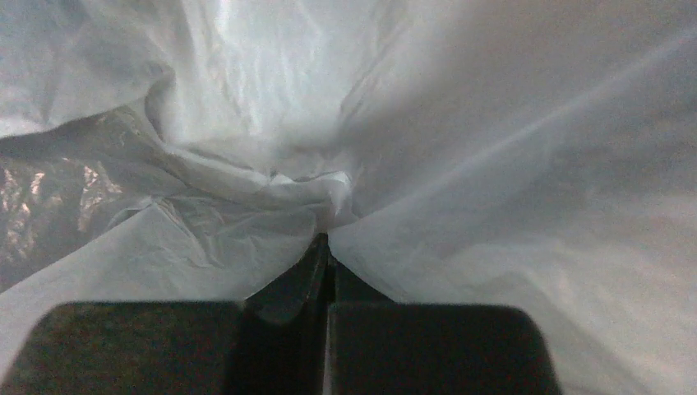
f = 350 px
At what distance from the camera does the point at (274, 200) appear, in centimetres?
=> 15.7 centimeters
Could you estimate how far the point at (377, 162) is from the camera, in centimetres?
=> 14.1 centimeters
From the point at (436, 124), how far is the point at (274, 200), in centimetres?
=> 7.6 centimeters
